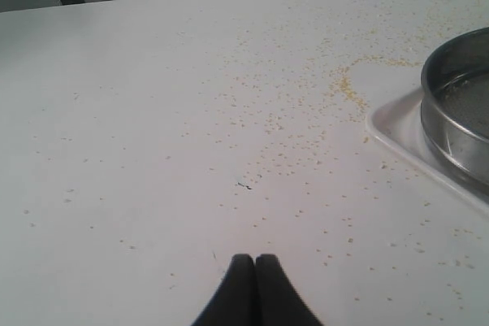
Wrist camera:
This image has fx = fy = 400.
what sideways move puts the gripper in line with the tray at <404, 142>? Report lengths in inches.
It's 5.1 in to the right.
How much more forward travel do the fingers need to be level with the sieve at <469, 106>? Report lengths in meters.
Approximately 0.247 m.
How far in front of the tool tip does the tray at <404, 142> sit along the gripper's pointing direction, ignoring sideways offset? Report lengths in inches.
That'd be 8.9 in.
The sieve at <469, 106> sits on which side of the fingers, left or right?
My answer: right.
